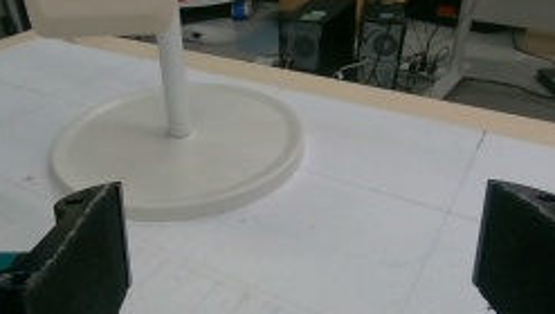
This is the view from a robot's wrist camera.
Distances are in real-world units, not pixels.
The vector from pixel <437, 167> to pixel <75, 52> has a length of 0.47 m.
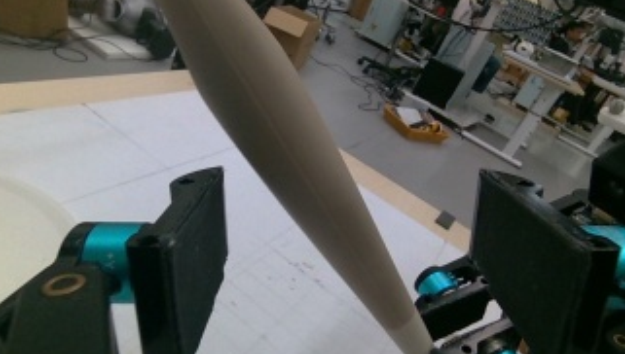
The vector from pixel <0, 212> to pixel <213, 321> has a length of 0.16 m.
